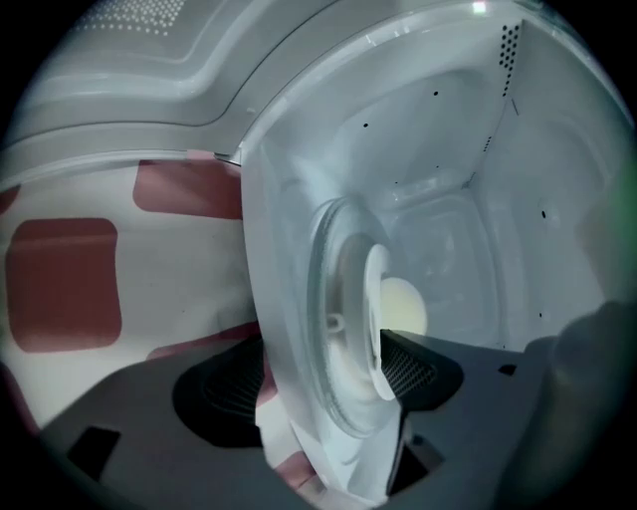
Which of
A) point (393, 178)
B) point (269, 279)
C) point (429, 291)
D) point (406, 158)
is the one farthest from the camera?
point (429, 291)

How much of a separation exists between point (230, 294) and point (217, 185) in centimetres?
8.0

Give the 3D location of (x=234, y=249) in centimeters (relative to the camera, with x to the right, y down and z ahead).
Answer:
(-6.0, -0.7, 9.6)

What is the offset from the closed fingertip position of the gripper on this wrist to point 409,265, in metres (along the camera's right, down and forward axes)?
(0.161, -0.042, 0.150)

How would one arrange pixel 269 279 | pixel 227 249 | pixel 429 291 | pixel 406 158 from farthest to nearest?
1. pixel 429 291
2. pixel 406 158
3. pixel 227 249
4. pixel 269 279

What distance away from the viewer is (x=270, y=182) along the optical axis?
7.8 centimetres

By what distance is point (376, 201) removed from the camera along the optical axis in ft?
0.742

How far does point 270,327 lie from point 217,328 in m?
0.040

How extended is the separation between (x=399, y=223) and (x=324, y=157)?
0.681ft

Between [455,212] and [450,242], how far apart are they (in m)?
0.052

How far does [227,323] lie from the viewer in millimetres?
83

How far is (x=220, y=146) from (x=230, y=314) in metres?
0.111

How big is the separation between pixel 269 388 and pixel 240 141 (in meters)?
0.179

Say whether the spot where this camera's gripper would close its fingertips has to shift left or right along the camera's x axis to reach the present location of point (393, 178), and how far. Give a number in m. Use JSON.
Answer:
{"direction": "right", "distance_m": 0.096}

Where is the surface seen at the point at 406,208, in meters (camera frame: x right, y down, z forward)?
(0.156, -0.092, 0.242)

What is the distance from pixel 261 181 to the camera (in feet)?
0.247

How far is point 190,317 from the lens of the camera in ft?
0.220

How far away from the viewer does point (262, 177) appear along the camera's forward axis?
2.95 inches

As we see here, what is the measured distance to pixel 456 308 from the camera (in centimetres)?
20.0

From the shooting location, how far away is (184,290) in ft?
0.223

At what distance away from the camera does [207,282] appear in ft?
0.260

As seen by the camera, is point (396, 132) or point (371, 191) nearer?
point (396, 132)

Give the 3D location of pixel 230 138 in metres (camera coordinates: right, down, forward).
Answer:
(-0.058, -0.078, 0.073)

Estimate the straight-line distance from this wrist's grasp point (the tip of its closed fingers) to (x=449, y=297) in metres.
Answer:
0.240

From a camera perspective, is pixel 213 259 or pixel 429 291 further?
pixel 429 291

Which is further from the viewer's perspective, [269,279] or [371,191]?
[371,191]

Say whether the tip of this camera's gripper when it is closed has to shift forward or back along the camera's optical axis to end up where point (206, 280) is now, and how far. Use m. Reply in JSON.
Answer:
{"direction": "back", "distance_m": 0.031}
